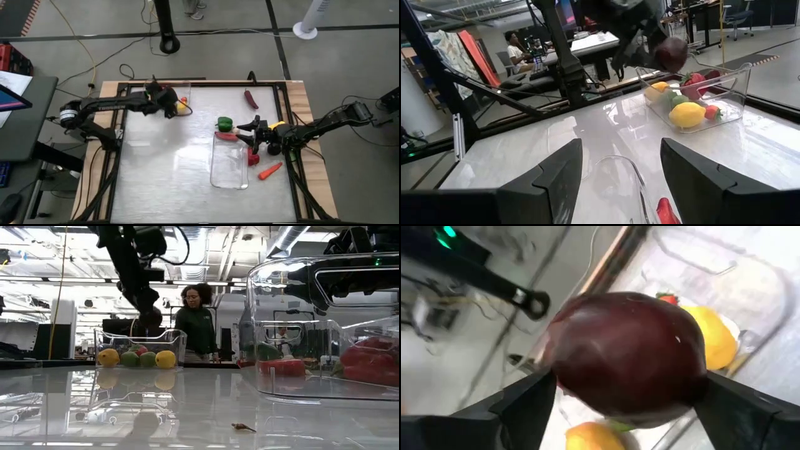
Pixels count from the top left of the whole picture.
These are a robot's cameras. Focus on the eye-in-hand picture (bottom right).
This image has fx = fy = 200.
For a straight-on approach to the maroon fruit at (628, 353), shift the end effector 0.0 cm to the right and 2.4 cm up.
